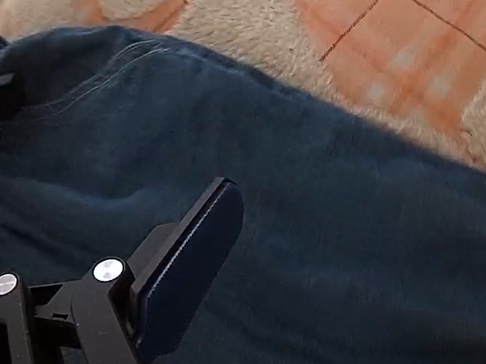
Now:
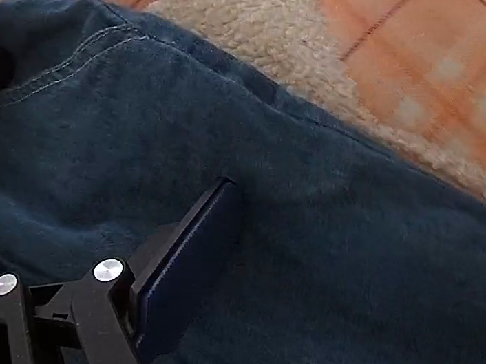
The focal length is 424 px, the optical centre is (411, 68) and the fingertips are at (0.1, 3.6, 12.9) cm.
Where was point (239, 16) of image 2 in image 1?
[239, 35]
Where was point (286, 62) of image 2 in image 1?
[279, 65]
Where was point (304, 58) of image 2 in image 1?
[292, 61]
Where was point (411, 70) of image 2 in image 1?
[374, 63]
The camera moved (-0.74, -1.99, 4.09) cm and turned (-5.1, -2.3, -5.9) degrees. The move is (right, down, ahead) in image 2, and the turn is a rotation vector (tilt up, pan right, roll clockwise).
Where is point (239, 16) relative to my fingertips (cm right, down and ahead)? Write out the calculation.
Same point in image 1: (239, 35)
Lens distortion: large, but it has little effect on this depth
Corrected for the turn = (239, 35) rotated by (5.1, 2.3, 5.9) degrees = (263, -19)
Disparity in y = -19 - 16 = -35 px
Pixels from centre = -19 - 68 = -87 px
Depth = (focal length · move down - pixels from centre · move ahead) / disparity = (424 · (-1.99) - (-87) · 4.09) / (-35) = (-843.76 - (-355.83)) / (-35) = -487.93 / (-35) = 13.9 cm
Right of the camera ≈ -6.1 cm
Down from the camera ≈ -1.8 cm
From the fingertips = (right, down, depth) - fingertips = (-6.1, -1.8, 13.9) - (0.1, 3.6, 12.9) = (-6.2, -5.4, 1.0) cm
If I closed now, would that point be between the fingertips? no
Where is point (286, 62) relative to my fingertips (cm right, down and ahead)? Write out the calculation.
Same point in image 1: (279, 65)
Lens distortion: small
Corrected for the turn = (279, 65) rotated by (5.1, 2.3, 5.9) degrees = (300, 15)
Disparity in y = 15 - 62 = -47 px
Pixels from centre = 15 - 68 = -53 px
Depth = (focal length · move down - pixels from centre · move ahead) / disparity = (424 · (-1.99) - (-53) · 4.09) / (-47) = (-843.76 - (-216.77)) / (-47) = -626.99 / (-47) = 13.3 cm
Right of the camera ≈ -4.1 cm
Down from the camera ≈ -0.2 cm
From the fingertips = (right, down, depth) - fingertips = (-4.1, -0.2, 13.3) - (0.1, 3.6, 12.9) = (-4.2, -3.8, 0.4) cm
If I closed now, would that point be between the fingertips? no
